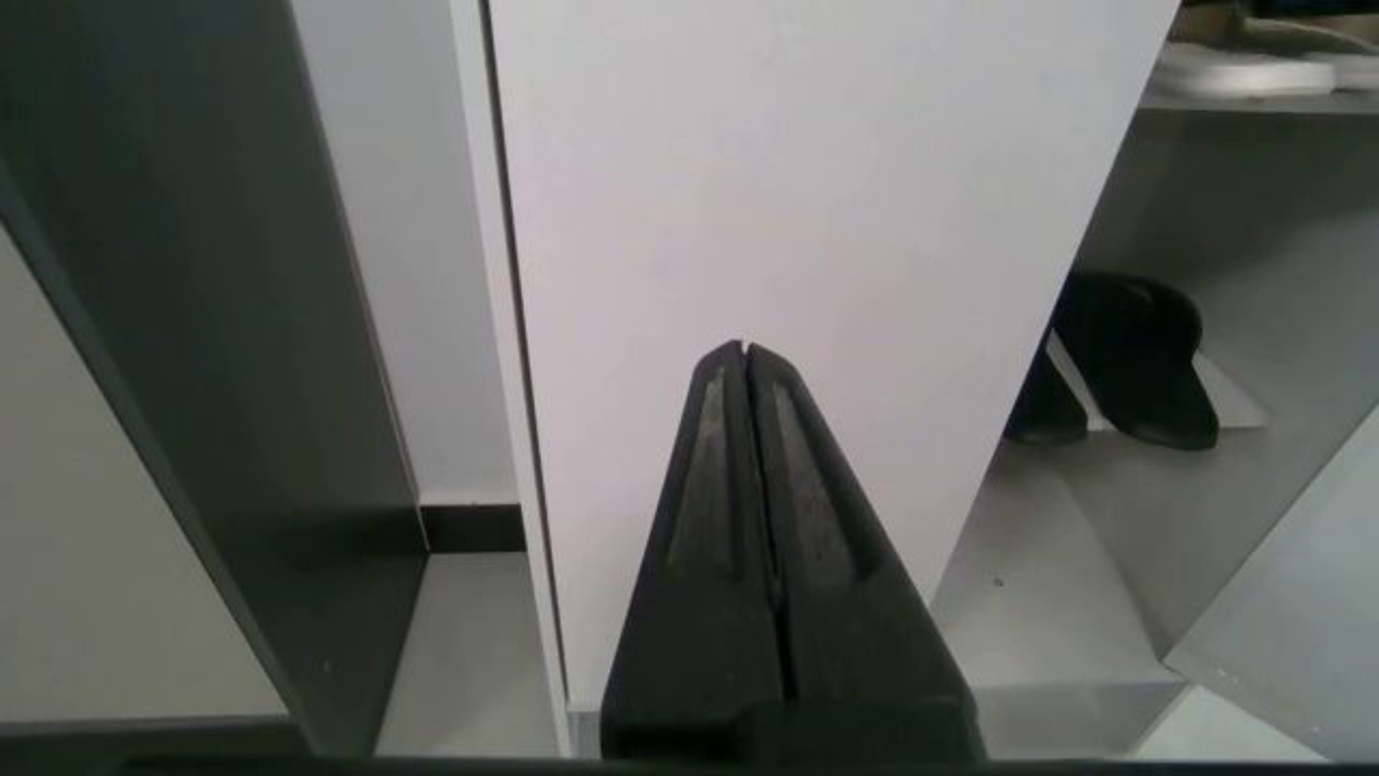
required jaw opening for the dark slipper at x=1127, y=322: 89mm
